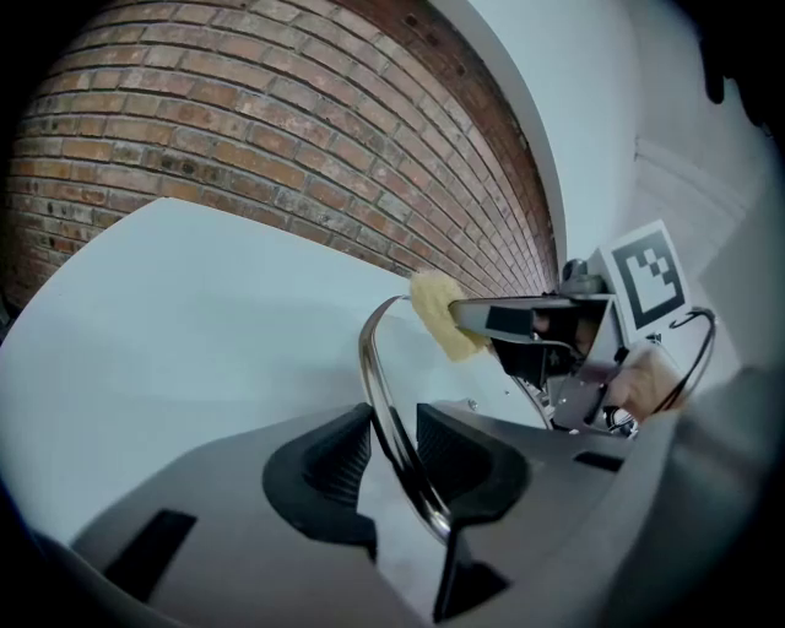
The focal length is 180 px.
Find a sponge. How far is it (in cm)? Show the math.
Pixel: (438, 313)
Opposite edges: (423, 270), (469, 358)
Apparent size = √((469 − 423)² + (358 − 270)²) = 99 px
Actual size ≈ 9.8 cm
Distance = focal length × actual size ÷ apparent size = 180 × 9.8 ÷ 99 = 17.8 cm
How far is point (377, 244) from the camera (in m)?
0.588
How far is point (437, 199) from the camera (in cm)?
55.4
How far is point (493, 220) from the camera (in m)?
0.713
